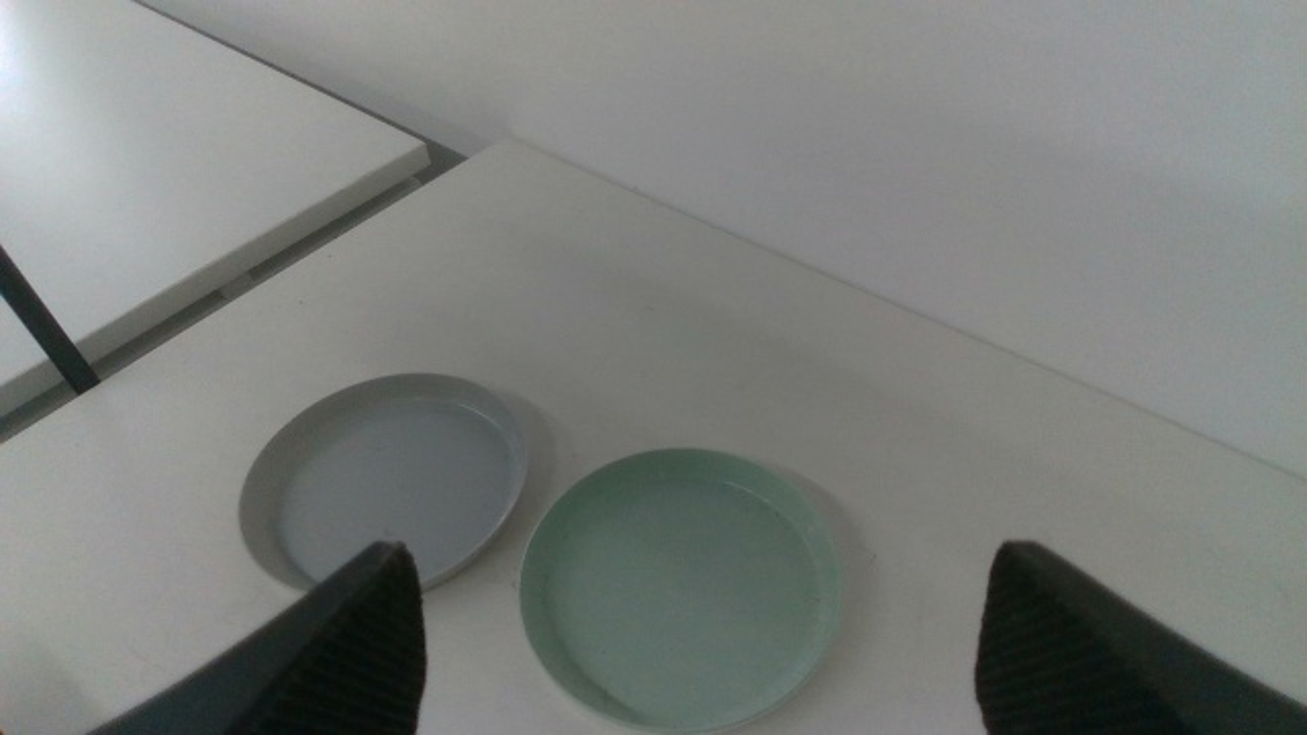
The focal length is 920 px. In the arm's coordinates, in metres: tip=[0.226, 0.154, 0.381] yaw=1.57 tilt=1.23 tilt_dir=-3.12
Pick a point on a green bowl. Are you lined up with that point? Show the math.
Green bowl: pixel (679, 589)
Going straight down, the gripper lands: below the picture
Offset right in the picture ≈ -0.013 m
Offset up in the picture ≈ 0.265 m
Picture right, in the arm's axes = (cos(yaw), sin(yaw)) = (cos(1.57), sin(1.57)) = (0.001, 1.000)
Picture up, in the arm's axes = (-sin(yaw), cos(yaw)) = (-1.000, 0.001)
Move = offset right × picture right + offset up × picture up = -0.013 × (0.001, 1.000) + 0.265 × (-1.000, 0.001) = (-0.265, -0.013) m
Target = tip + move = (0.226, 0.154) + (-0.265, -0.013) = (-0.039, 0.141) m
Length of the move = √((-0.265)² + (-0.013)²) = 0.265 m
Lined up (within 0.02 m)? 0.265 ≥ 0.02, so no
